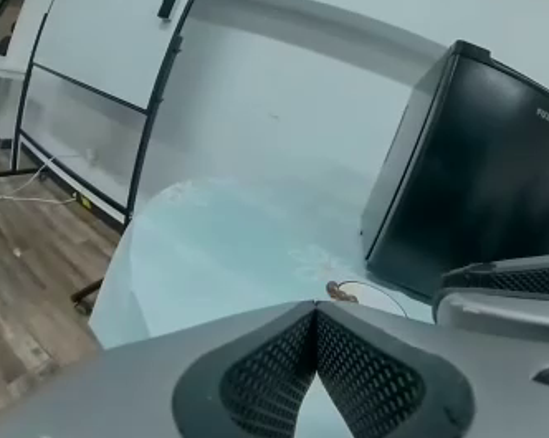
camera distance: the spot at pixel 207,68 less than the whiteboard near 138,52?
No

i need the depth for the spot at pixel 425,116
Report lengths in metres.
0.355 m

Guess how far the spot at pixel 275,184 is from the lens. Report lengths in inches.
44.1 in

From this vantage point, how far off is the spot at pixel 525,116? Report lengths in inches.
10.6 in

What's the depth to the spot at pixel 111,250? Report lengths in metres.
1.341 m

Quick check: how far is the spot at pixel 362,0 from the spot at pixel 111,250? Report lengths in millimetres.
1716 mm

